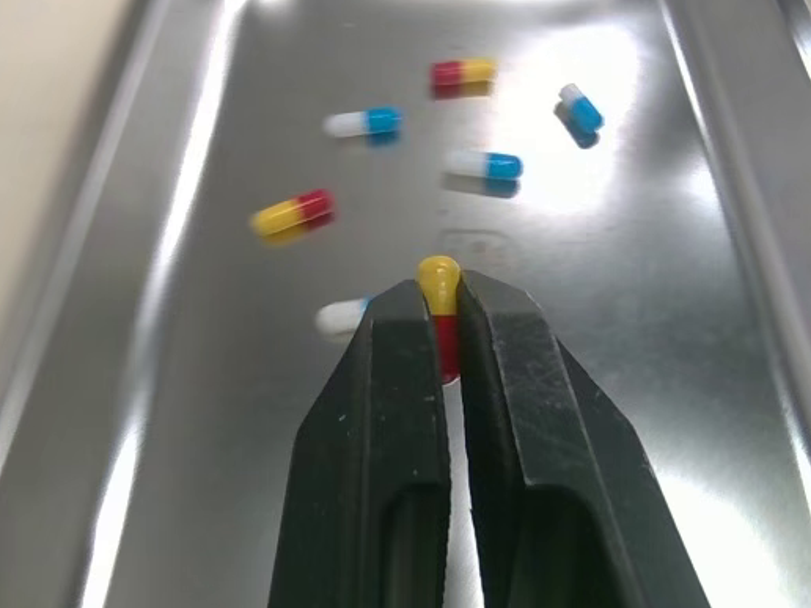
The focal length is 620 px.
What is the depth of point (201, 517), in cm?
13.7
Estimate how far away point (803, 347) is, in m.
0.143
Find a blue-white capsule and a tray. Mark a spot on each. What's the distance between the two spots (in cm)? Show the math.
Blue-white capsule: at (376, 120), depth ≈ 19.2 cm
Tray: at (701, 253), depth ≈ 16.4 cm
Offset in the image plane ≈ 9.7 cm
Depth offset = 19.2 - 16.4 = 2.8 cm
Straight-line distance = √(offset in the image plane² + depth offset²) = √(9.7² + 2.8²) = 10.1 cm
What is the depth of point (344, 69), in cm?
21.2
